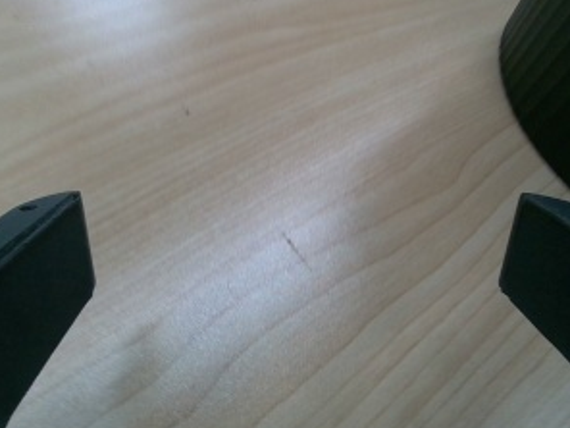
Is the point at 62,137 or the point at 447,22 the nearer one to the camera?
the point at 62,137

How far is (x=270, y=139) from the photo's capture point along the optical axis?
0.173 meters

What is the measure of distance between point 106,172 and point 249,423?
0.102 m

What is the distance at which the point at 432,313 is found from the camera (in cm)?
14.7

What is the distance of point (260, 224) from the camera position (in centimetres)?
15.4

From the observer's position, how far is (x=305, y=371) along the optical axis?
0.133 m

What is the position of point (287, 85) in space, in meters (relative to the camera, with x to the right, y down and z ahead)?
(0.001, -0.057, 0.188)

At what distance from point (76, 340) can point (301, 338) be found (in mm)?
71

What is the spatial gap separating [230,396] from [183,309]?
3.1 cm

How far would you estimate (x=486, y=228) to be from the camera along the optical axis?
0.547 ft

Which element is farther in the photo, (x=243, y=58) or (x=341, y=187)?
(x=243, y=58)

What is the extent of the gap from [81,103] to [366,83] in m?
0.125

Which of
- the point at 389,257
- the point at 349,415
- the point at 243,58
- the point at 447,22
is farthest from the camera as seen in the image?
the point at 447,22

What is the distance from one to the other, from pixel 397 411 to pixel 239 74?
14.8 centimetres

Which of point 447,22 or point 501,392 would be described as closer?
point 501,392

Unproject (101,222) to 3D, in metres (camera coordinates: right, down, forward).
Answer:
(-0.065, 0.003, 0.146)

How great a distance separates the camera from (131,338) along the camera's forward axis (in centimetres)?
13.0

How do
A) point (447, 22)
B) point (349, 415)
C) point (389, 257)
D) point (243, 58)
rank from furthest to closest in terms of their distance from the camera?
point (447, 22)
point (243, 58)
point (389, 257)
point (349, 415)

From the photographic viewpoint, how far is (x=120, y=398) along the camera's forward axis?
0.122 m

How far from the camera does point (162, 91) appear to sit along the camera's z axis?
0.177 meters

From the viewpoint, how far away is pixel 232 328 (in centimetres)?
13.6

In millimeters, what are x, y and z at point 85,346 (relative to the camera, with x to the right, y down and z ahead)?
(-62, 41, 127)

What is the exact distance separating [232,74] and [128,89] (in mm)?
45
